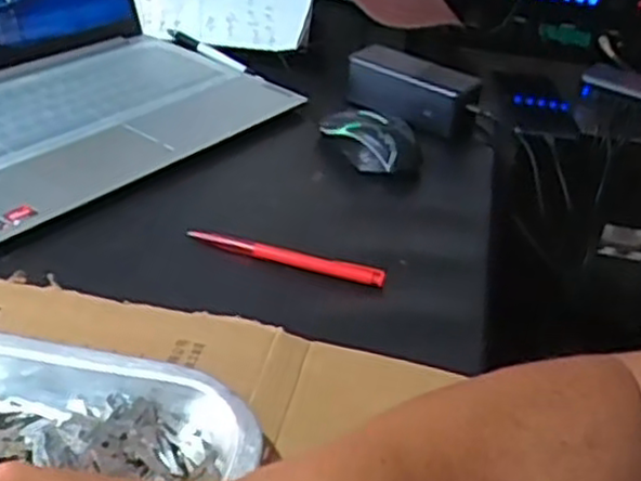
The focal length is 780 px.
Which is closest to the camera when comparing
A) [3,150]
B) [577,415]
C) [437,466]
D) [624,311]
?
[437,466]

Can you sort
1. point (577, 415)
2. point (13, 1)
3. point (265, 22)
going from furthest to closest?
point (265, 22), point (13, 1), point (577, 415)

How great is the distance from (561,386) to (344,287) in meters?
0.213

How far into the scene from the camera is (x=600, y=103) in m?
0.901

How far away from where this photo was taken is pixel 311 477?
27.3 centimetres

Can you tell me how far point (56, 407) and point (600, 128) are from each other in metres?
0.685

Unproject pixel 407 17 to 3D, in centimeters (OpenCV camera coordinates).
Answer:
(11.3, -28.8, 101.2)

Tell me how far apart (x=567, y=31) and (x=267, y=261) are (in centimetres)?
65.7

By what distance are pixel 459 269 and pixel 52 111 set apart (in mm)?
378

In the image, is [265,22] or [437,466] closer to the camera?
[437,466]

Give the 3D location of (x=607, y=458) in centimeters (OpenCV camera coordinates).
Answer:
(12.1, 9.2, 32.6)

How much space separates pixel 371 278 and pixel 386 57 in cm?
34.9

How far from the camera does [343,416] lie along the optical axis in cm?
43.0

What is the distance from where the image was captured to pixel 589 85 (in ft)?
3.070

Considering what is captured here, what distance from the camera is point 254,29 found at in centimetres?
87.8

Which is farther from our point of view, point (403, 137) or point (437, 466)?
point (403, 137)

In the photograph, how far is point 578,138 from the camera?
2.825ft

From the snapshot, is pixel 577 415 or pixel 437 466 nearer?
pixel 437 466

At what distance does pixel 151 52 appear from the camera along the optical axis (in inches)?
32.31

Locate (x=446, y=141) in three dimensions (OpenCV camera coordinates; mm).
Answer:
(119, -94, 739)

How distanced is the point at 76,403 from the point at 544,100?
857mm

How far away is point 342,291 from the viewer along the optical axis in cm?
53.7

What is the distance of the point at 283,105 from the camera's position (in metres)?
0.736
